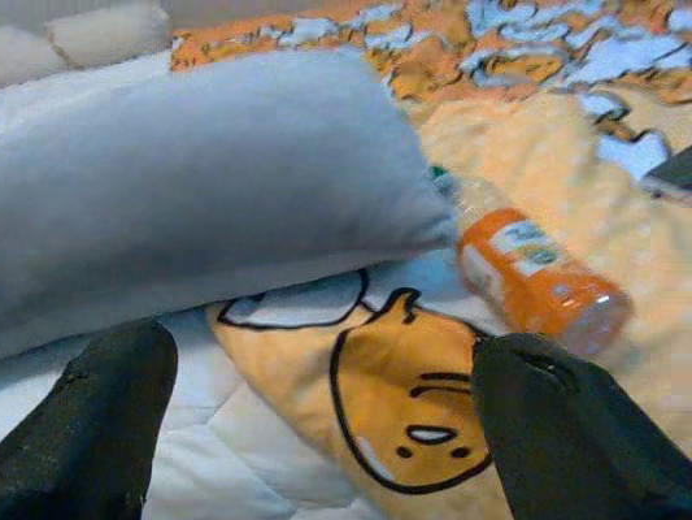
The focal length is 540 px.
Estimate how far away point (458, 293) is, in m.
0.357
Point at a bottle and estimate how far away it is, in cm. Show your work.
Pixel: (545, 293)
Endpoints: (487, 298), (542, 230)
Apparent size = √((542 − 487)² + (298 − 230)²) = 87 px
Actual size ≈ 5.1 cm
Depth = focal length × actual size / apparent size = 540 × 5.1 / 87 = 31.7 cm
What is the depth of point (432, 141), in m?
0.481
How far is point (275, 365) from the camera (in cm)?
35.7
